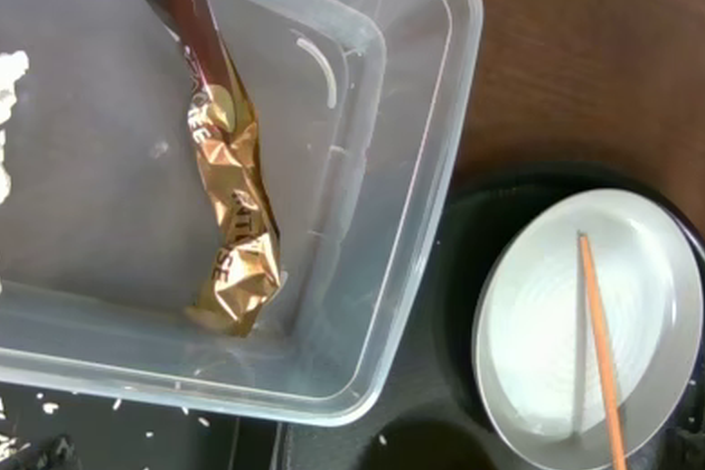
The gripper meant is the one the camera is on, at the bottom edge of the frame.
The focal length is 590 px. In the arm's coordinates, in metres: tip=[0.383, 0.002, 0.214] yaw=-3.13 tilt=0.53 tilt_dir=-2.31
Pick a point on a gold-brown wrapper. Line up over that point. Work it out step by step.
Gold-brown wrapper: at (244, 282)
Where the gripper would land: (214, 296)
Error right in the image ≈ 0.014 m
Error up in the image ≈ 0.006 m
Image right, in the arm's axes = (cos(yaw), sin(yaw)) = (cos(-3.13), sin(-3.13)) = (-1.000, -0.012)
Image up, in the arm's axes = (-sin(yaw), cos(yaw)) = (0.012, -1.000)
Move = error right × image right + error up × image up = 0.014 × (-1.000, -0.012) + 0.006 × (0.012, -1.000) = (-0.014, -0.006) m
New position = tip + move = (0.383, 0.002) + (-0.014, -0.006) = (0.369, -0.004) m
Length of the move = √((-0.014)² + (-0.006)²) = 0.015 m
Lined up before the move (within 0.02 m)? 0.015 < 0.02, so yes
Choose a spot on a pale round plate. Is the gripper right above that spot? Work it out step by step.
Pale round plate: at (537, 371)
Where the gripper would land: (214, 296)
Error right in the image ≈ 0.210 m
Error up in the image ≈ -0.062 m
Image right, in the arm's axes = (cos(yaw), sin(yaw)) = (cos(-3.13), sin(-3.13)) = (-1.000, -0.012)
Image up, in the arm's axes = (-sin(yaw), cos(yaw)) = (0.012, -1.000)
Move = error right × image right + error up × image up = 0.210 × (-1.000, -0.012) + (-0.062) × (0.012, -1.000) = (-0.211, 0.059) m
New position = tip + move = (0.383, 0.002) + (-0.211, 0.059) = (0.172, 0.061) m
Length of the move = √((-0.211)² + 0.059²) = 0.219 m
Lined up (within 0.02 m)? 0.219 ≥ 0.02, so no
